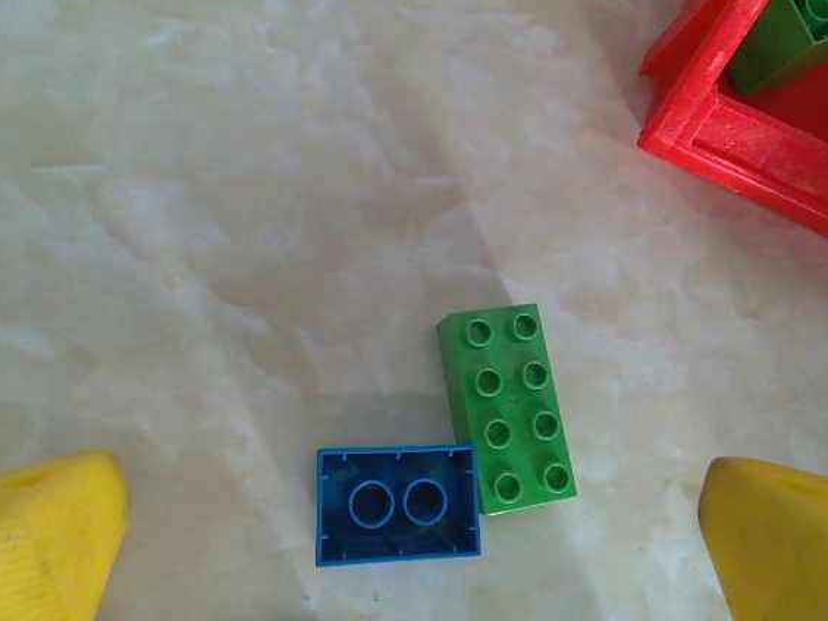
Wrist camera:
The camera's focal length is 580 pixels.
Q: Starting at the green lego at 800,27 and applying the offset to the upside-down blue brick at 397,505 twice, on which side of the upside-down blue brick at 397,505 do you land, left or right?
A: left
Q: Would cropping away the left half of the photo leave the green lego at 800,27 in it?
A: yes
